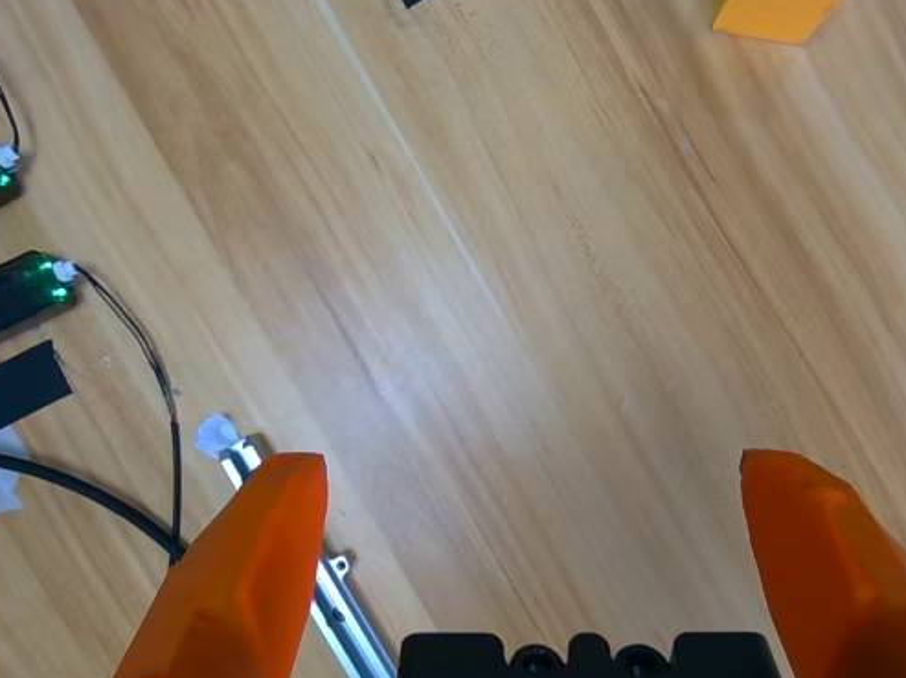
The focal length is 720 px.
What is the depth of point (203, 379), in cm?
30.6
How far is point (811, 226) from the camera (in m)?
0.298
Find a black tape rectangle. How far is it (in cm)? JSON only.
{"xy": [26, 383], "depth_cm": 30.6}
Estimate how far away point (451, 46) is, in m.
0.296
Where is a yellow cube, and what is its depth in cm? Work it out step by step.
Location: (783, 11)
Edges: (717, 11), (829, 11)
Size in pixels = 829 - 717 = 112 px
Real size ≈ 4.1 cm
Distance from the camera = focal length × real size / size in pixels = 720 × 4.1 / 112 = 26.4 cm
